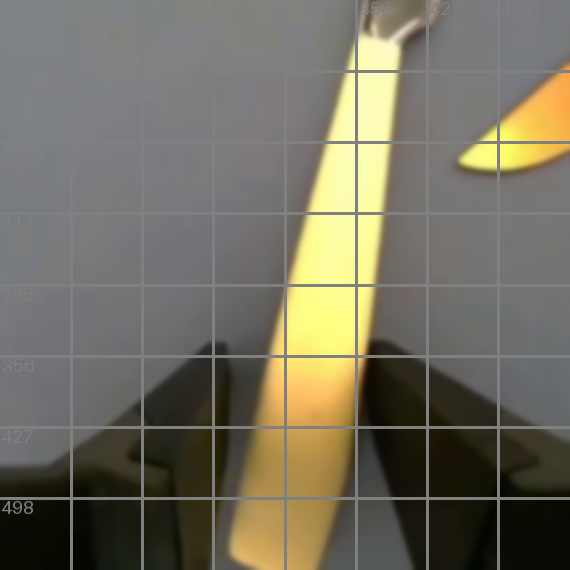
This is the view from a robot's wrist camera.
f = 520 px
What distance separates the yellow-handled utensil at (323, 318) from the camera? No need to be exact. 10 cm.
